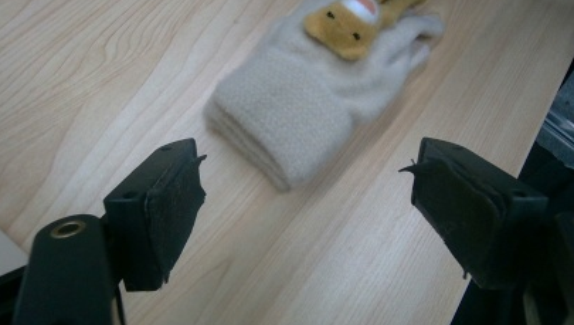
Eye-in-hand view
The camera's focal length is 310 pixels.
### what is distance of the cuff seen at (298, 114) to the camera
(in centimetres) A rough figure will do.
17 cm

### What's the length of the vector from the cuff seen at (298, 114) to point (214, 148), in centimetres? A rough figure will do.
6 cm

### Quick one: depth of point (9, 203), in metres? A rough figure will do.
0.17 m

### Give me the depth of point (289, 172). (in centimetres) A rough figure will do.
18 cm

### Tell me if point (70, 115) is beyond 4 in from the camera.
yes

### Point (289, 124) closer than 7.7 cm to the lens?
no

